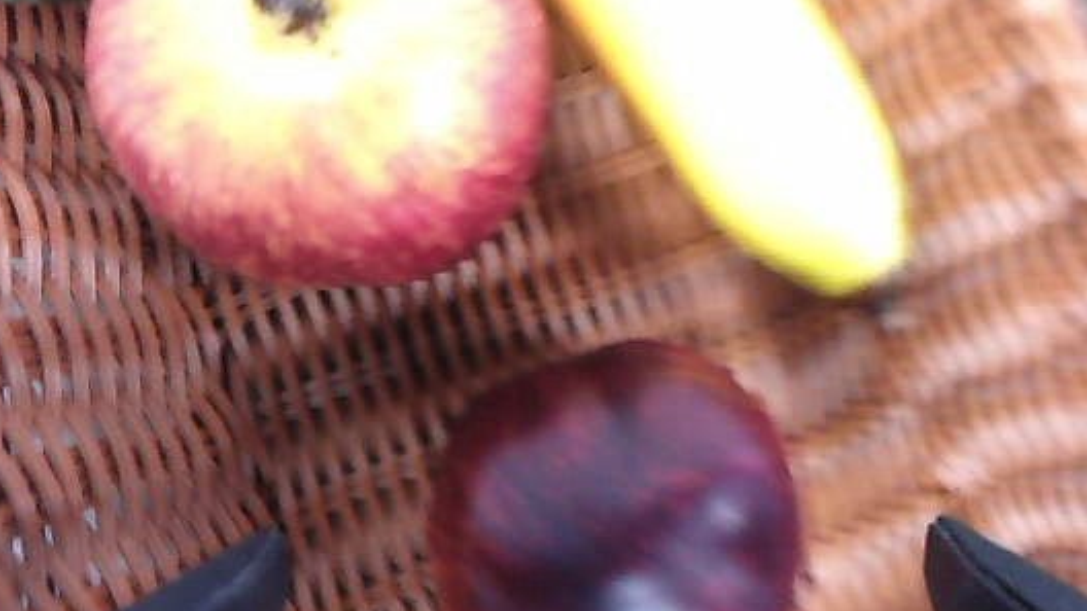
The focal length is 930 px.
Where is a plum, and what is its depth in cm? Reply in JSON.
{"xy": [616, 527], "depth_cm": 12.5}
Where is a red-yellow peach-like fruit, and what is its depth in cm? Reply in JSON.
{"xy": [318, 54], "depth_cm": 12.7}
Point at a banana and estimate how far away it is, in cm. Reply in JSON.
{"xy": [688, 36], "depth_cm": 15.8}
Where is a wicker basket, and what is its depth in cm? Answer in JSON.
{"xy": [1007, 346], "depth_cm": 17.0}
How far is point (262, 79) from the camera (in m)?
0.126
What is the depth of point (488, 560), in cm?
13.2
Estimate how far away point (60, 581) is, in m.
0.138
